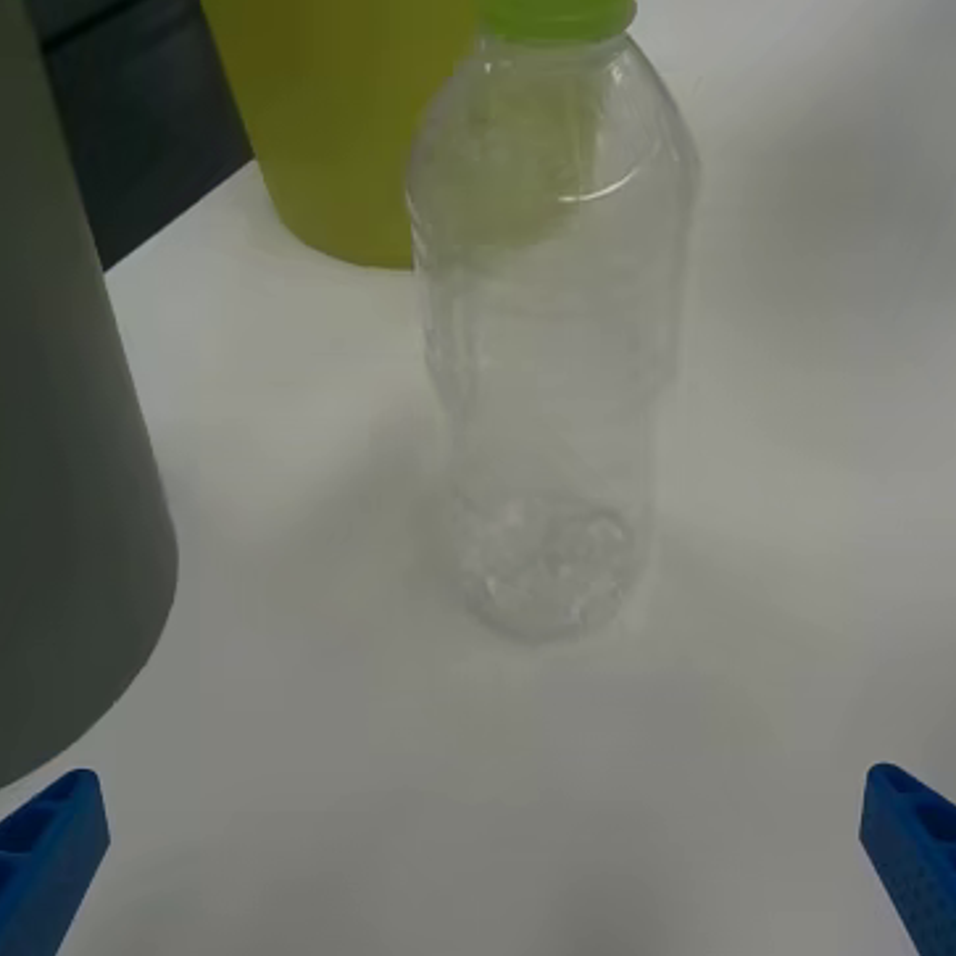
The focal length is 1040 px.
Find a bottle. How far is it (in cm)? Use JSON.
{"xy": [549, 209], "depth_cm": 21.4}
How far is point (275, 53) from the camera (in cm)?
39.3
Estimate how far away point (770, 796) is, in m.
0.294
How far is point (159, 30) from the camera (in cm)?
210.6
